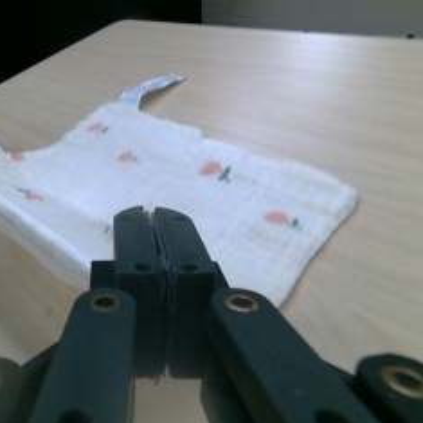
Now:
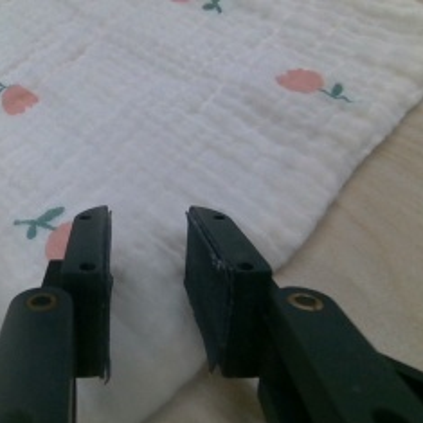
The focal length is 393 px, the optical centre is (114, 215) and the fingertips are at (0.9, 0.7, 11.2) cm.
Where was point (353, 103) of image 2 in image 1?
[304, 229]
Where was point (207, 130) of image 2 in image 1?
[230, 246]
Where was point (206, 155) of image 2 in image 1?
[231, 259]
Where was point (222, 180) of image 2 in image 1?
[242, 271]
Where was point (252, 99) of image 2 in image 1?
[252, 228]
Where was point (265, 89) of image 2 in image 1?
[258, 223]
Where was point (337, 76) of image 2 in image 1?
[294, 215]
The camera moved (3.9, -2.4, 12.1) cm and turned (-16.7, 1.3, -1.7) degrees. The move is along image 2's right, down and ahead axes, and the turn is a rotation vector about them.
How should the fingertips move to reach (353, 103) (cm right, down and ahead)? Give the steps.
Match in image 1: (304, 229)
Lens distortion: small
Corrected for the turn = (304, 229) rotated by (16.7, -1.3, 1.7) degrees = (300, 118)
Parallax in x = 300 - 353 = -53 px
Pixels from centre = 300 - 114 = 186 px
Depth = (focal length · move right - pixels from centre · move ahead) / parallax = (393 · 3.9 - 186 · 12.1) / (-53) = (1532.7 - 2250.6) / (-53) = -717.9 / (-53) = 13.5 cm
Right of the camera = (x - centre x) · depth / focal length = (353 - 114) · 13.5 / 393 = 8.2 cm
Down from the camera = (y - centre y) · depth / focal length = (103 - 215) · 13.5 / 393 = -3.8 cm
From the fingertips = (right, down, depth) - fingertips = (8.2, -3.8, 13.5) - (0.9, 0.7, 11.2) = (7.3, -4.5, 2.3) cm
Between the fingers? no
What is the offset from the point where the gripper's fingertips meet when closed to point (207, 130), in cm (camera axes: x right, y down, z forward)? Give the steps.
Match in image 1: (230, 246)
Lens distortion: small
Corrected for the turn = (230, 246) rotated by (16.7, -1.3, 1.7) degrees = (223, 134)
Parallax in x = 223 - 207 = 16 px
Pixels from centre = 223 - 114 = 109 px
Depth = (focal length · move right - pixels from centre · move ahead) / parallax = (393 · 3.9 - 109 · 12.1) / 16 = (1532.7 - 1318.9) / 16 = 213.8 / 16 = 13.4 cm
Right of the camera = (x - centre x) · depth / focal length = (207 - 114) · 13.4 / 393 = 3.2 cm
Down from the camera = (y - centre y) · depth / focal length = (130 - 215) · 13.4 / 393 = -2.9 cm
From the fingertips = (right, down, depth) - fingertips = (3.2, -2.9, 13.4) - (0.9, 0.7, 11.2) = (2.3, -3.6, 2.2) cm
Between the fingers? no
